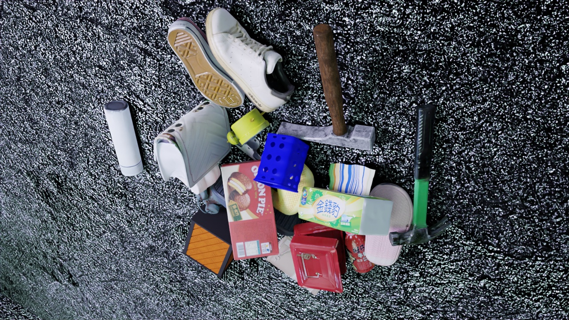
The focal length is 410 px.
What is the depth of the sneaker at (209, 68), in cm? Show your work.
Edge pixels: (174, 21), (232, 107)
Real size parallel to the image plane ≈ 23.0 cm
Size in pixels = √((232 - 174)² + (107 - 21)²) = 104 px
Depth = focal length × real size / size in pixels = 410 × 23.0 / 104 = 90.7 cm
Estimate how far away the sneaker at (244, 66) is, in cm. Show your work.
Edge pixels: (210, 11), (286, 102)
Real size parallel to the image plane ≈ 24.3 cm
Size in pixels = √((286 - 210)² + (102 - 11)²) = 119 px
Depth = focal length × real size / size in pixels = 410 × 24.3 / 119 = 83.7 cm
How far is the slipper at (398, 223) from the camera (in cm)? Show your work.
Edge pixels: (393, 184), (385, 266)
Real size parallel to the image plane ≈ 19.3 cm
Size in pixels = √((393 - 385)² + (266 - 184)²) = 82 px
Depth = focal length × real size / size in pixels = 410 × 19.3 / 82 = 96.5 cm
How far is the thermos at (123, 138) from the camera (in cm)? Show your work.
Edge pixels: (114, 100), (133, 175)
Real size parallel to the image plane ≈ 22.7 cm
Size in pixels = √((133 - 114)² + (175 - 100)²) = 77 px
Depth = focal length × real size / size in pixels = 410 × 22.7 / 77 = 120.9 cm
